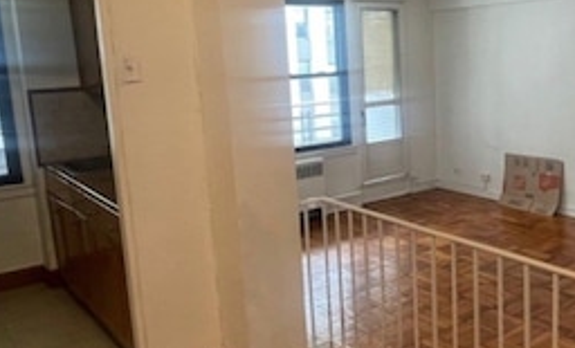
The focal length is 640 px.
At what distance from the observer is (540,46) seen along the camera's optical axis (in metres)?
5.62

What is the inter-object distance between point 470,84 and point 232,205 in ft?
14.8

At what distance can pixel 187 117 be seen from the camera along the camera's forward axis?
8.93 ft

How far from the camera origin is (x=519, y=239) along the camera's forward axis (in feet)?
16.2

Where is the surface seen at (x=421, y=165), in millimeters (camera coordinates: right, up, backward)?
(1508, 93, -6924)

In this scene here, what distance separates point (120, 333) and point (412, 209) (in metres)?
3.57

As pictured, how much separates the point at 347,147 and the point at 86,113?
10.0 ft

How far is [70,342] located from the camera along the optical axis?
3.55 m

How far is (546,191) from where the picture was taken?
564cm

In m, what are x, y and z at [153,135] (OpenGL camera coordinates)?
(-0.50, 0.14, -2.67)

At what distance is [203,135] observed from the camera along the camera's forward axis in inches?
108

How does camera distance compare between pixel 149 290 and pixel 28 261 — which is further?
pixel 28 261

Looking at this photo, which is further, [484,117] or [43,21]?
[484,117]

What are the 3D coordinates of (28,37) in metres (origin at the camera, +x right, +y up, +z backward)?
(-1.53, 0.82, -4.32)

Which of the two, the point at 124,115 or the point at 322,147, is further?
the point at 322,147

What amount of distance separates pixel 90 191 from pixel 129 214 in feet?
2.51

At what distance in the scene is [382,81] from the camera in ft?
21.8

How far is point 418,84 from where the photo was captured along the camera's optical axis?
680cm

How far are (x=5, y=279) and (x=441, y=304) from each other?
2.81 meters

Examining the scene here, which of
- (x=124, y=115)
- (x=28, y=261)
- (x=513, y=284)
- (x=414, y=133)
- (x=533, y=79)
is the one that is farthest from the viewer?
(x=414, y=133)

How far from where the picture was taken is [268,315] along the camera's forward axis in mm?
2721

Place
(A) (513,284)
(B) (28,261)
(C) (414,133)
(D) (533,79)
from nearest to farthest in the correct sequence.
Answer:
(A) (513,284)
(B) (28,261)
(D) (533,79)
(C) (414,133)

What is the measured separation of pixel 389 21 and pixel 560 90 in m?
1.97
